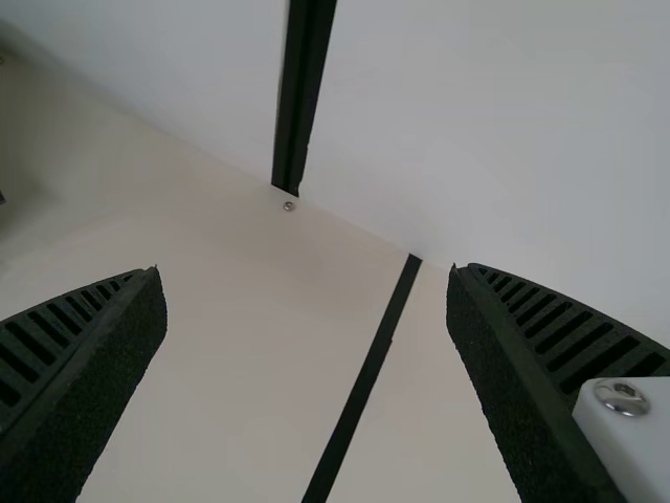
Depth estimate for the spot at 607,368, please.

The spot at 607,368 sits about 7.2cm away.

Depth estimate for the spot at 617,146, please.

The spot at 617,146 sits about 30.6cm away.

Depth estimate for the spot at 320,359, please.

The spot at 320,359 sits about 42.2cm away.

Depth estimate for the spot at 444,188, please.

The spot at 444,188 sits about 41.1cm away.

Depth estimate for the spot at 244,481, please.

The spot at 244,481 sits about 35.5cm away.

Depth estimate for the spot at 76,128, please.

The spot at 76,128 sits about 51.0cm away.

